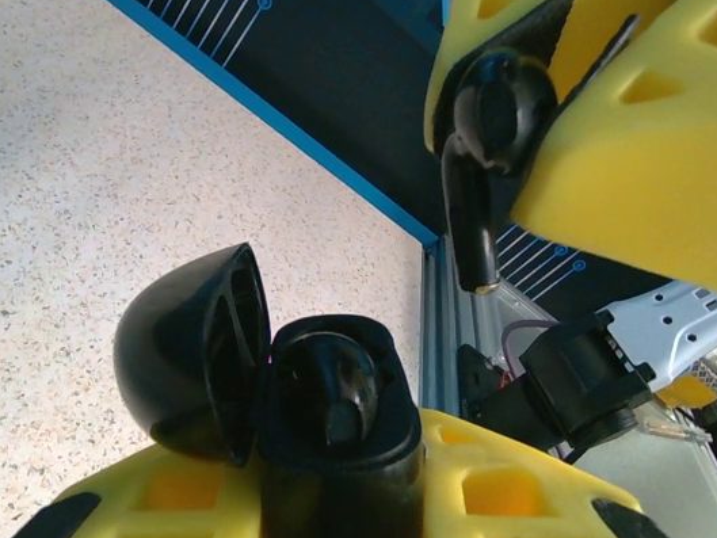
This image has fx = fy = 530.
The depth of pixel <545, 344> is 42.3cm.
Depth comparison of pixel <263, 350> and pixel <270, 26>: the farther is pixel <270, 26>.
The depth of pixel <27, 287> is 28.9cm.
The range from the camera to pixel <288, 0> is 59.3cm.
